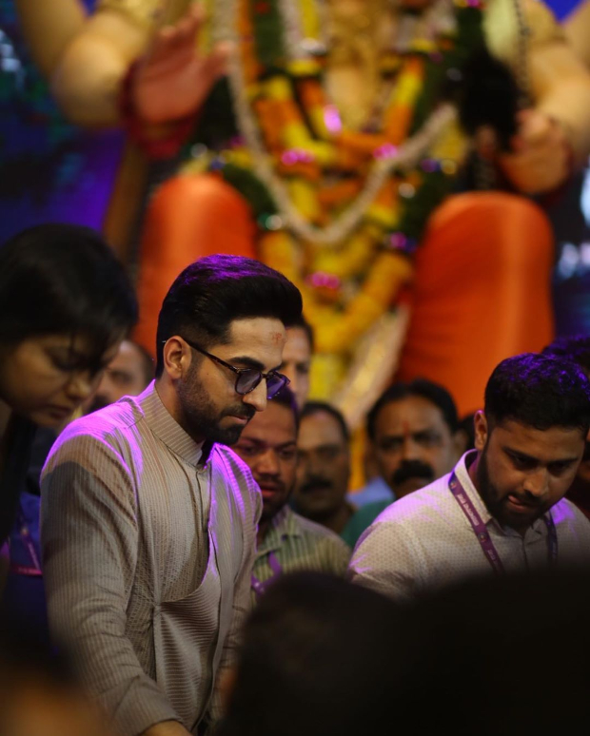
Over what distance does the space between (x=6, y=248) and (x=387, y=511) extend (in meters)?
1.16

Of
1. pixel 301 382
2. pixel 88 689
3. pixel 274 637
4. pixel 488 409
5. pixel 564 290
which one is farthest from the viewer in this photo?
pixel 564 290

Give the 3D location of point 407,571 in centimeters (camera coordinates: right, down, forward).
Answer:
(21, 39, 402)

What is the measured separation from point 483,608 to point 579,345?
3454 millimetres

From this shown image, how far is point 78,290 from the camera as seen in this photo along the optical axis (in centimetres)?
335

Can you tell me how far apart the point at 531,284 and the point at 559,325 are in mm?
1512

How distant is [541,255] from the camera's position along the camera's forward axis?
341 inches

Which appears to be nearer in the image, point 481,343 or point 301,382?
point 301,382

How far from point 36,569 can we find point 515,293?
438 cm

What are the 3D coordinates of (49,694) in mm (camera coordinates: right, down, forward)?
(-186, 247, 1611)

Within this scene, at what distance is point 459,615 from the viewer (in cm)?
161

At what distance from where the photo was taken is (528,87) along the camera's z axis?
9.37 metres

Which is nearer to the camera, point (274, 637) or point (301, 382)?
point (274, 637)

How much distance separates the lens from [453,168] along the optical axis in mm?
9141

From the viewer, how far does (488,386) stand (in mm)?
4328

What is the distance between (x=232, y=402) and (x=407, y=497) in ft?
2.26

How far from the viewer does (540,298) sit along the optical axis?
867 centimetres

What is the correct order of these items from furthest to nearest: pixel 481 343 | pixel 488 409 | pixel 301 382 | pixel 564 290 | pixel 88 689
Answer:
pixel 564 290 → pixel 481 343 → pixel 301 382 → pixel 488 409 → pixel 88 689

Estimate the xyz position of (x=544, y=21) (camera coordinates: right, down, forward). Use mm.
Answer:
(1120, -1555, 9555)

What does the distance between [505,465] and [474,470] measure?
179 mm

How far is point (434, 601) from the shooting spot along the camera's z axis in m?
1.66

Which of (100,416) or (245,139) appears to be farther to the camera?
(245,139)

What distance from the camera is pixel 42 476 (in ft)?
11.8
